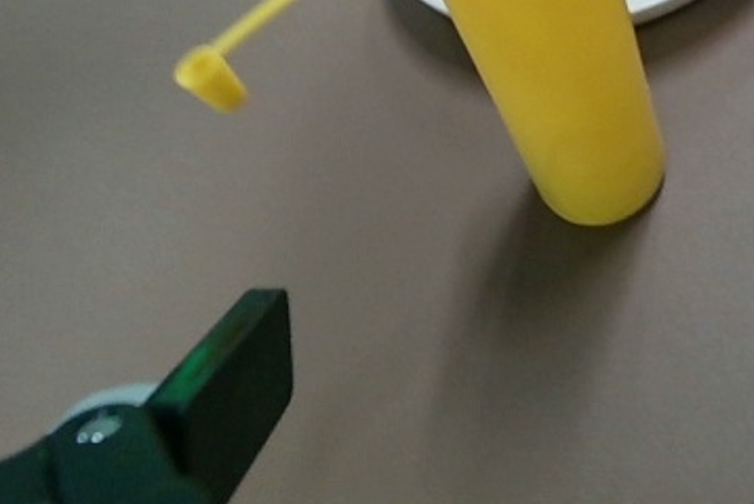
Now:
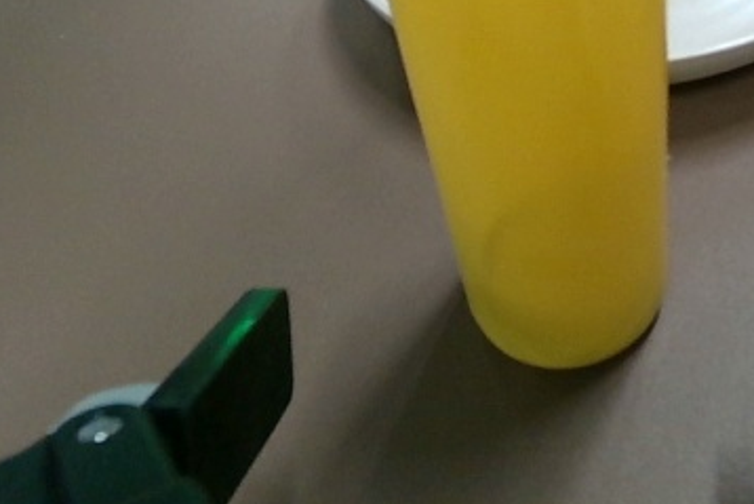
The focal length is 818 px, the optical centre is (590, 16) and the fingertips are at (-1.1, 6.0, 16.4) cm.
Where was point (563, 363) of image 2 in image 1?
[606, 221]
